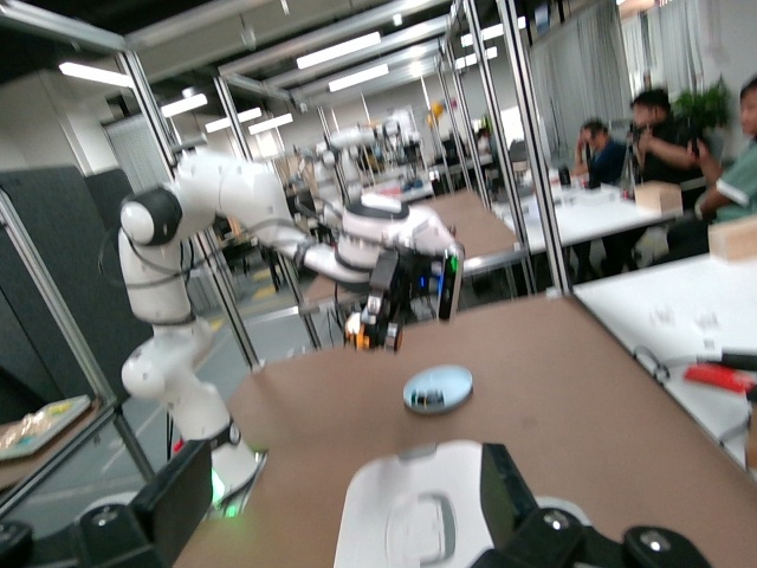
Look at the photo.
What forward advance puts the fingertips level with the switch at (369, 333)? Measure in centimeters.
42.5 cm
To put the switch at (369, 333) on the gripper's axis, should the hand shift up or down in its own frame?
Down
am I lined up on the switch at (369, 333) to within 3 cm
No
